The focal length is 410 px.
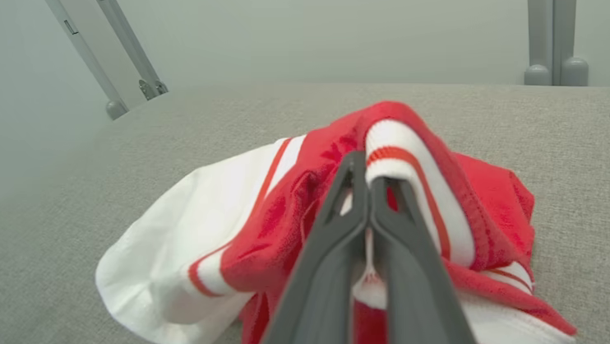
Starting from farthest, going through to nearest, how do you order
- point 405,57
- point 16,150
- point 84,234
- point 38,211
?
1. point 16,150
2. point 405,57
3. point 38,211
4. point 84,234

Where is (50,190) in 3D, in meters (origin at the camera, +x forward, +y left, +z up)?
(0.491, 0.283, -0.019)

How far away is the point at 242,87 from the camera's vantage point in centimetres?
56.6

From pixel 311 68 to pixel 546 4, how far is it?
0.459 m

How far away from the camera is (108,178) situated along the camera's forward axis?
459 millimetres

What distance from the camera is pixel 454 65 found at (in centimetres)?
67.7

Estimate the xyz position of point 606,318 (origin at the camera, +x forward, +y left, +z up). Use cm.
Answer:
(17.8, -14.0, -6.9)

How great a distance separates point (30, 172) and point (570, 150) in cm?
104.4

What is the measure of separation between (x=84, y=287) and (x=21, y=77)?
773 millimetres

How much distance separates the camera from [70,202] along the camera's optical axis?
45.1 centimetres

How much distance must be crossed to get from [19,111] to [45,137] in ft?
0.253

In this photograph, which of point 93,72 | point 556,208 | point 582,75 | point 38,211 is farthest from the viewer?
point 93,72

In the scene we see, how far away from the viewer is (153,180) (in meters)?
0.419

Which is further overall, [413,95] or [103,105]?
[103,105]

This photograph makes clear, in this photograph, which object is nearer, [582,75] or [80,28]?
[582,75]

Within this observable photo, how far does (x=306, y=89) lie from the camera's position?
49.5 cm

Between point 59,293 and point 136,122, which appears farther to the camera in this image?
point 136,122

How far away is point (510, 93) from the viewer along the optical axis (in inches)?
13.95

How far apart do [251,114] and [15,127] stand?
27.81 inches

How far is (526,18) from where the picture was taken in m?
0.564

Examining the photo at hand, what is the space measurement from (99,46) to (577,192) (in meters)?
1.097

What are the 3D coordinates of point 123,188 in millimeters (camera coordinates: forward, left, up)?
(431, 179, -16)

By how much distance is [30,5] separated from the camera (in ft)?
2.936
